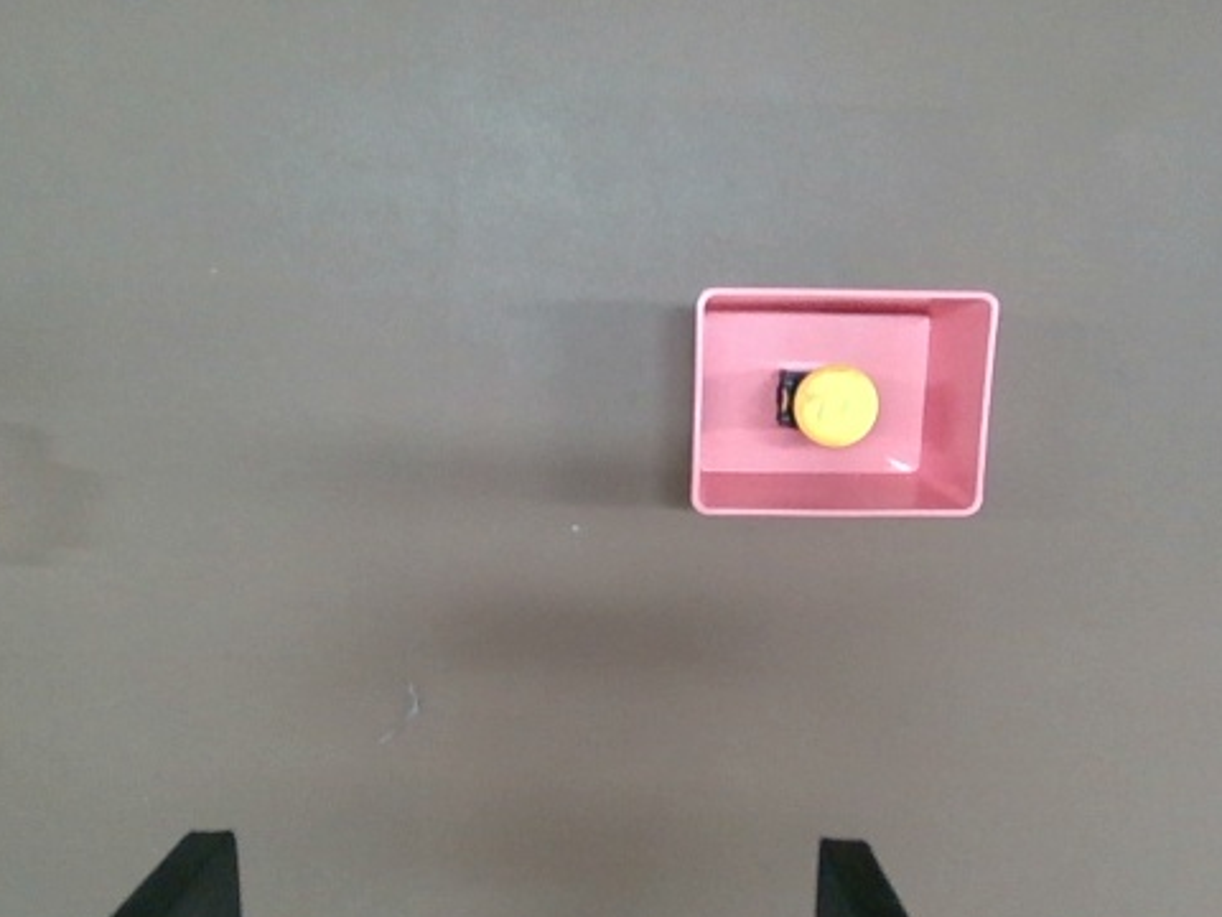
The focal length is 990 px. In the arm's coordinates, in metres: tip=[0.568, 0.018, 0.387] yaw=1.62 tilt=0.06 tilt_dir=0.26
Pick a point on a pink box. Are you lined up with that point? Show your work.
Pink box: at (843, 497)
Going straight down, the gripper lands at: (566, 489)
Error right in the image: about 0.144 m
Error up in the image: about 0.001 m
Image right, in the arm's axes = (cos(yaw), sin(yaw)) = (cos(1.62), sin(1.62)) = (-0.049, 0.999)
Image up, in the arm's axes = (-sin(yaw), cos(yaw)) = (-0.999, -0.049)
Move = error right * image right + error up * image up = 0.144 * (-0.049, 0.999) + 0.001 * (-0.999, -0.049) = (-0.008, 0.144) m
Goal = tip + move = (0.568, 0.018) + (-0.008, 0.144) = (0.560, 0.162) m
Length of the move = sqrt((-0.008)^2 + 0.144^2) = 0.144 m
Lined up (within 0.02 m)? 0.144 >= 0.02, so no
